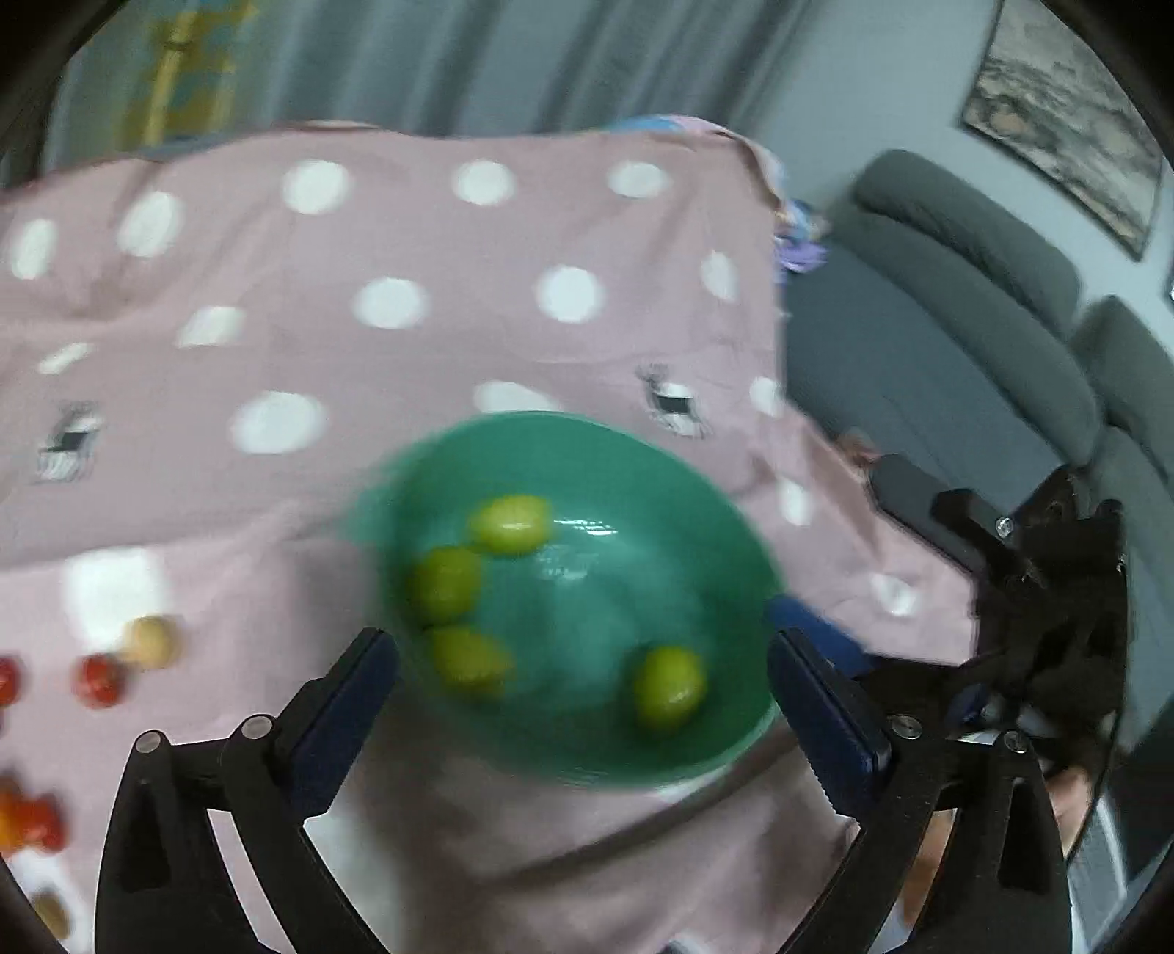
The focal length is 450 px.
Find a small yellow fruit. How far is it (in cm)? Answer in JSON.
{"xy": [515, 525], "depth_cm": 26.0}
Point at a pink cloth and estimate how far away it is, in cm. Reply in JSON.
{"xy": [226, 329], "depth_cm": 31.3}
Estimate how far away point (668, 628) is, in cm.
27.4
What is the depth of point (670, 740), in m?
0.193
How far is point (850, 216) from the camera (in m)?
0.703
